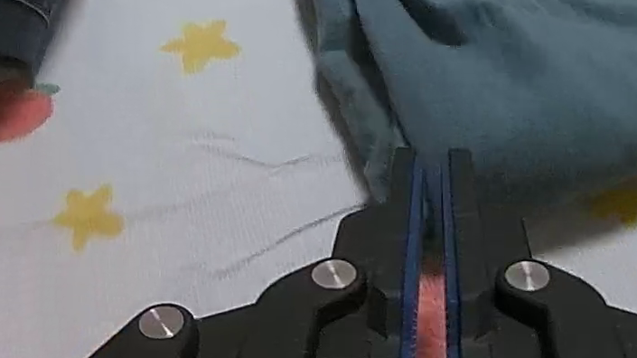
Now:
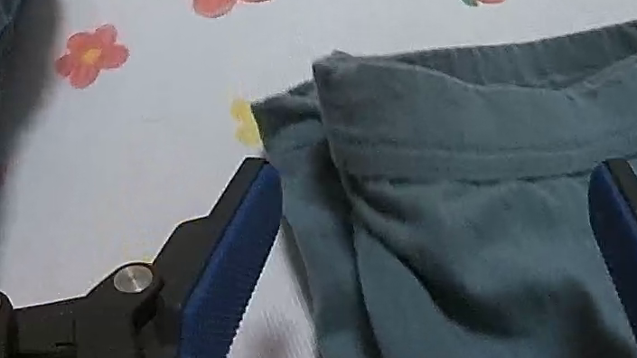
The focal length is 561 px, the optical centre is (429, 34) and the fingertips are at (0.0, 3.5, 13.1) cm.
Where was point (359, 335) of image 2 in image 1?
[349, 49]
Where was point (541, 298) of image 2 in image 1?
[484, 23]
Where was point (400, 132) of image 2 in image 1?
out of view
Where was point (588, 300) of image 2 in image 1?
[517, 31]
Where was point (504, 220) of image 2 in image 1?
out of view
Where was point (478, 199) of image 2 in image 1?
out of view
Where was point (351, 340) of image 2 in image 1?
[343, 53]
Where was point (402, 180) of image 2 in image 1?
out of view
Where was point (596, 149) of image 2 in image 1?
out of view
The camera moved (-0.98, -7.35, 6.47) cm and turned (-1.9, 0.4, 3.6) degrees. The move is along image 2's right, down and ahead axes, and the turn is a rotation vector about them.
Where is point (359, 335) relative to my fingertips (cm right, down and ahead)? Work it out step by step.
Same point in image 1: (349, 49)
Lens distortion: too large to triangulate
Estimated depth ≈ 12.4 cm
Right of the camera ≈ -1.8 cm
Down from the camera ≈ 7.5 cm
Offset = (right, down, depth) − fingertips = (-1.8, 7.5, 12.4) − (0.0, 3.5, 13.1) = (-1.8, 4.0, -0.7) cm
Between the fingers? no
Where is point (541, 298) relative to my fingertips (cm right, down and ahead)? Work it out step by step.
Same point in image 1: (484, 23)
Lens distortion: too large to triangulate
Estimated depth ≈ 12.1 cm
Right of the camera ≈ 2.7 cm
Down from the camera ≈ 6.3 cm
Offset = (right, down, depth) − fingertips = (2.7, 6.3, 12.1) − (0.0, 3.5, 13.1) = (2.7, 2.8, -1.0) cm
Between the fingers? no
